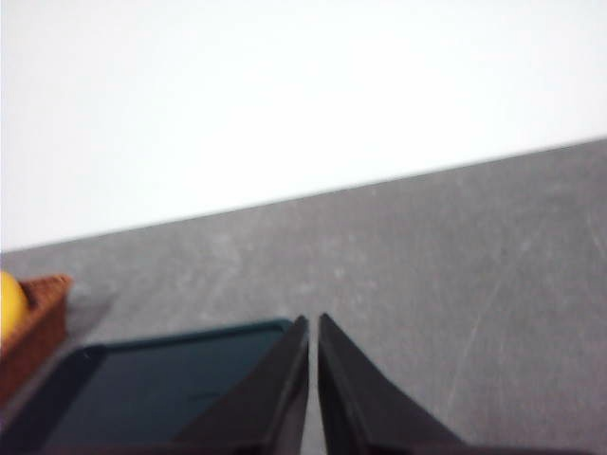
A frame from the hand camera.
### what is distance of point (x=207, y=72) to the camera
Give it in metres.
0.68

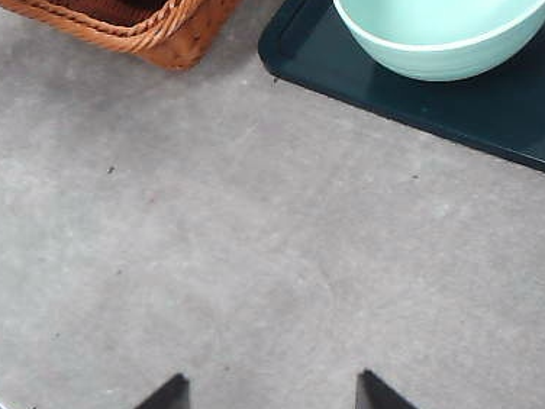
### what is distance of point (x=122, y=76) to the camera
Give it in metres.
0.47

